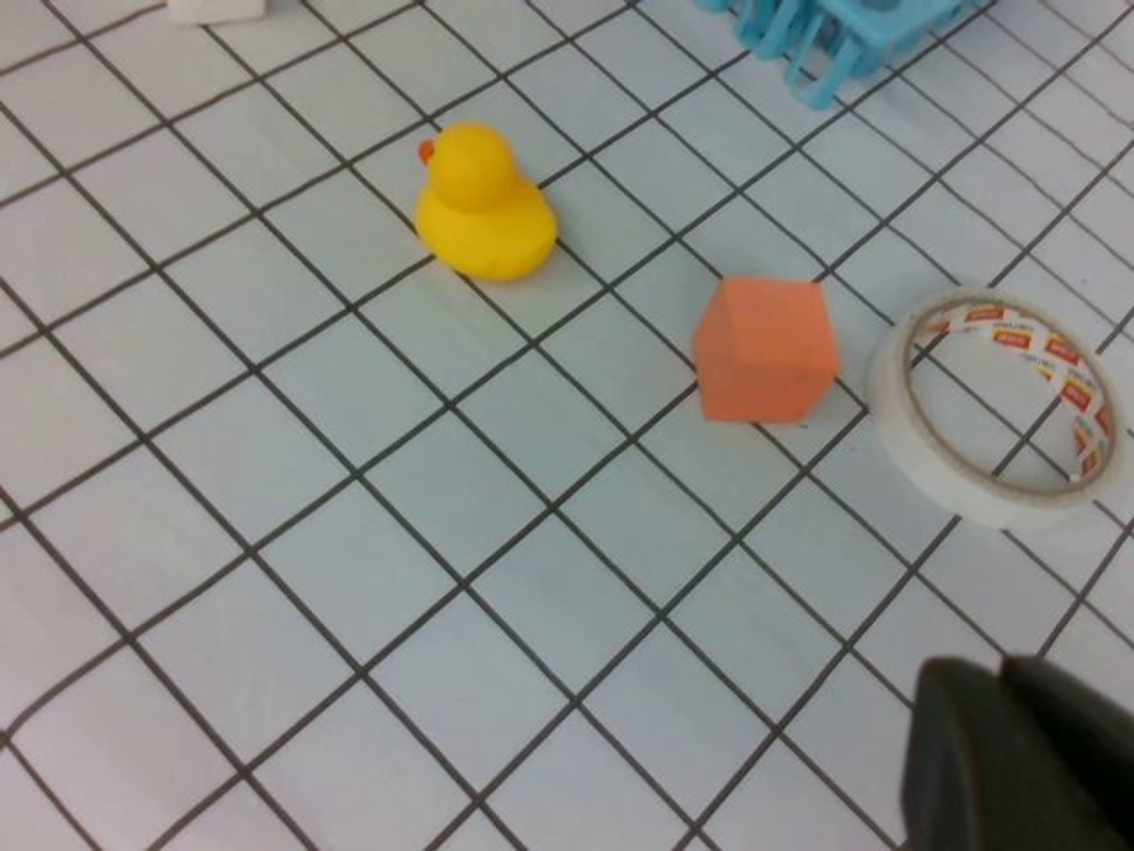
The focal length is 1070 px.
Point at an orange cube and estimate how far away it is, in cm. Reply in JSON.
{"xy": [762, 348], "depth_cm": 35.3}
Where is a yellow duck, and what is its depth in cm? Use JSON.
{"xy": [482, 202], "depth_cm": 36.5}
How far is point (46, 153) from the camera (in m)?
0.37
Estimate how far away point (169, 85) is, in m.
0.40
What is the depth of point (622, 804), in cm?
30.7
